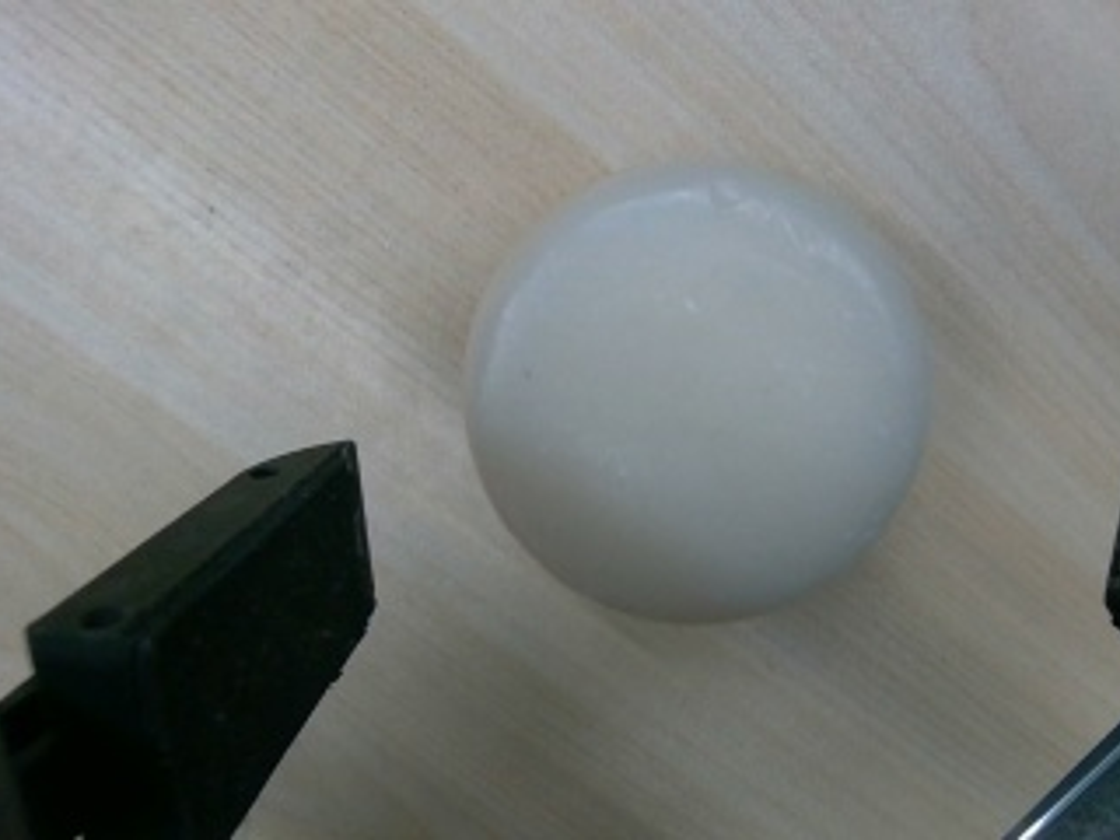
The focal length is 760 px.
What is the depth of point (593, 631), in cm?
14.6
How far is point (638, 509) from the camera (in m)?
0.103
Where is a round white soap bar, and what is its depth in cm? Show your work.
Location: (701, 386)
Opposite edges: (698, 169), (698, 621)
Span in pixels = 621 - 169 = 452 px
Physical span ≈ 6.3 cm
Distance = focal length × physical span / span in pixels = 760 × 6.3 / 452 = 10.6 cm
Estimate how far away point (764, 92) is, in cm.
12.7
